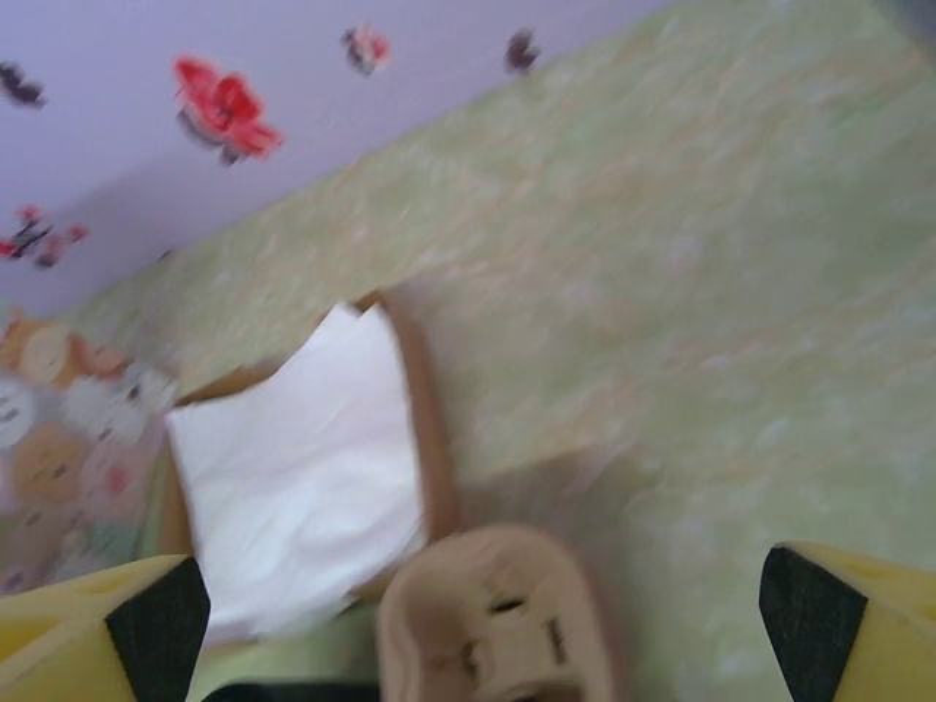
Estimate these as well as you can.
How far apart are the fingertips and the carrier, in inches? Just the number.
9.0
